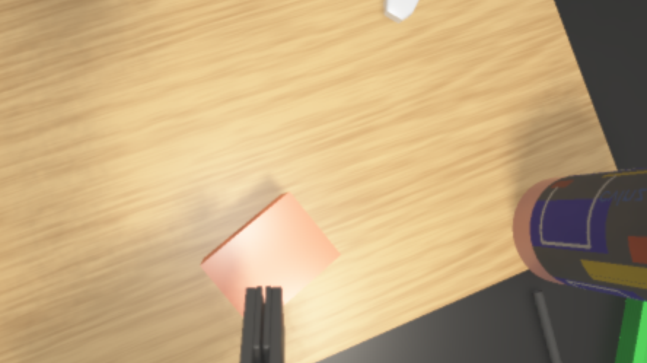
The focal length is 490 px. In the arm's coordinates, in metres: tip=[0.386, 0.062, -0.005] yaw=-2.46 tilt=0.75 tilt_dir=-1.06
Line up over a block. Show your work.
Block: at (271, 252)
Going straight down, the gripper lands at: (253, 281)
Gap right in the image ≈ 0.007 m
Gap up in the image ≈ 0.012 m
Image right, in the arm's axes = (cos(yaw), sin(yaw)) = (cos(-2.46), sin(-2.46)) = (-0.777, -0.630)
Image up, in the arm's axes = (-sin(yaw), cos(yaw)) = (0.630, -0.777)
Move = gap right × image right + gap up × image up = 0.007 × (-0.777, -0.630) + 0.012 × (0.630, -0.777) = (0.002, -0.014) m
New position = tip + move = (0.386, 0.062) + (0.002, -0.014) = (0.388, 0.048) m
Distance to move = √(0.002² + (-0.014)²) = 0.014 m
Already lined up (within 0.02 m)? 0.014 < 0.02, so yes
